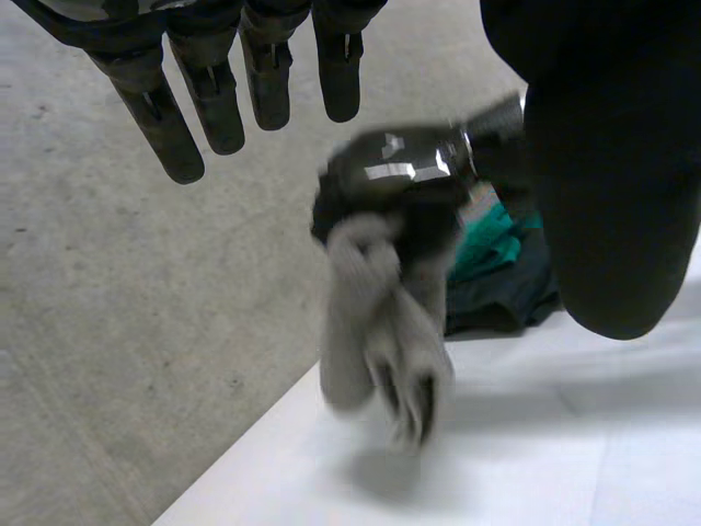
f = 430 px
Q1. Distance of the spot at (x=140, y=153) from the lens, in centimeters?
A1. 69.2

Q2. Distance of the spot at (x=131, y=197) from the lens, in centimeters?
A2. 66.7

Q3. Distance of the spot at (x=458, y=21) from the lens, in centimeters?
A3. 165.3

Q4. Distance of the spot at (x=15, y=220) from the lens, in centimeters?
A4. 55.8

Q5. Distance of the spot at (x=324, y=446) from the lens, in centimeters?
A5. 53.5

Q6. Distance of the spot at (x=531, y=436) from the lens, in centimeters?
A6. 37.8

